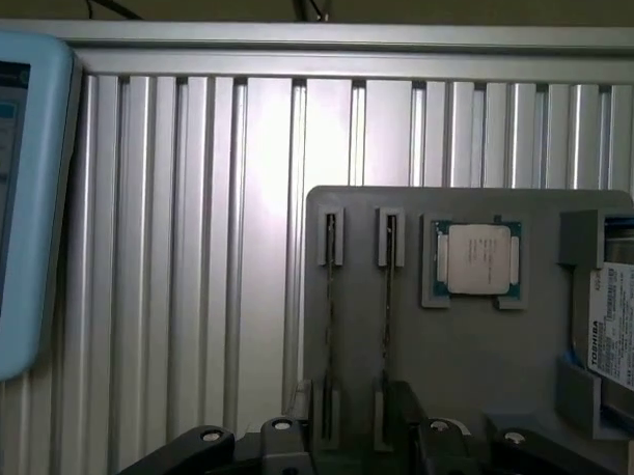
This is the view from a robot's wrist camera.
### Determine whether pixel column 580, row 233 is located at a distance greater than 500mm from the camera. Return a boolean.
false

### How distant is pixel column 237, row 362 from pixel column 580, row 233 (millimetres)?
approximately 228mm

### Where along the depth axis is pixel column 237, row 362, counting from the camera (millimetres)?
approximately 276mm

